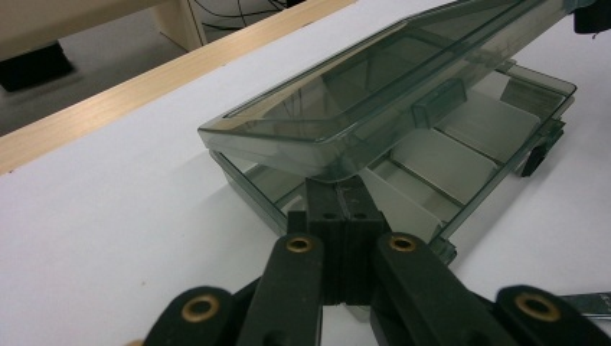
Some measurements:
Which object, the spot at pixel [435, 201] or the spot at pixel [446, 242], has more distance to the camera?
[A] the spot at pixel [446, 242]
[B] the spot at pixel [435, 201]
B
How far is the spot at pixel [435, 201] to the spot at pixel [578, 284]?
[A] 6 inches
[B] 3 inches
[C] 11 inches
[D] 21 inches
B
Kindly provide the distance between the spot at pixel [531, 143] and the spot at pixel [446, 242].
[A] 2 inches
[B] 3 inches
B
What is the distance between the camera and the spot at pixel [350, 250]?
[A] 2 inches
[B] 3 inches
B
